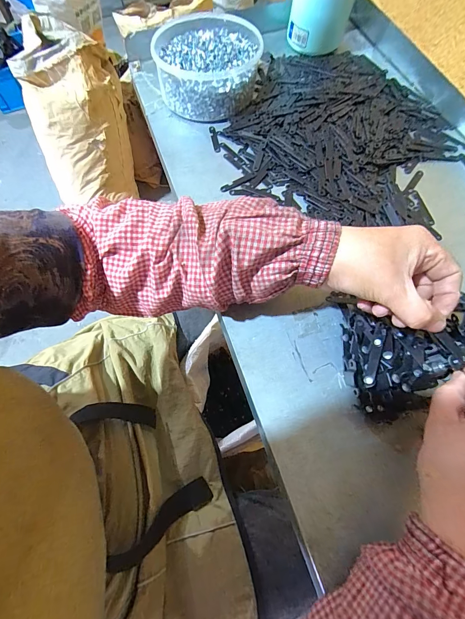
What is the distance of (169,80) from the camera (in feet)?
1.346

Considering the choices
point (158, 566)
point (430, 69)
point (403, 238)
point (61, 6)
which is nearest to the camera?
point (403, 238)

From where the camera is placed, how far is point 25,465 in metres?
0.211

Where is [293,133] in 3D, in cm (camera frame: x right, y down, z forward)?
(7.9, -24.0, 42.5)

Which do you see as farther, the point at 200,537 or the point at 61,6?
the point at 61,6

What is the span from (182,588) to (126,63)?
1698mm

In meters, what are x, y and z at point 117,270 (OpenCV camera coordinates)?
(-0.105, -0.036, 0.272)

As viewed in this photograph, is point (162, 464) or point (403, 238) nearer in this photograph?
point (403, 238)

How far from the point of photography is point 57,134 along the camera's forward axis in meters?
0.972

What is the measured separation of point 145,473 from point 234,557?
0.154m

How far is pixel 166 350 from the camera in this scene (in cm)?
53.8

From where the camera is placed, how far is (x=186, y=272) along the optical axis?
273mm

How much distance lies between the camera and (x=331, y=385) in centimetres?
30.8

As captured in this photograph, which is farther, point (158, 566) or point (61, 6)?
point (61, 6)

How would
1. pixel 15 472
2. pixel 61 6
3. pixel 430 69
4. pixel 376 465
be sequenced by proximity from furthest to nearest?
pixel 61 6, pixel 430 69, pixel 376 465, pixel 15 472

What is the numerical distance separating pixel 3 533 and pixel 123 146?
1230 mm

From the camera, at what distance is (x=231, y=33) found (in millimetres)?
441

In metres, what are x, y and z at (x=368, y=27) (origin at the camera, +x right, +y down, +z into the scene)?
(0.228, -0.483, 0.541)

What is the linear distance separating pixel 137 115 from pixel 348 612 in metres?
1.603

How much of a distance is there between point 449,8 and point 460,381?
152.0cm

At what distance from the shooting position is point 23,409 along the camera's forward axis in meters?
0.224

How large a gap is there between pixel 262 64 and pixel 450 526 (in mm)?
615

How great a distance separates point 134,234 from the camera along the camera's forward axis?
26.9 cm
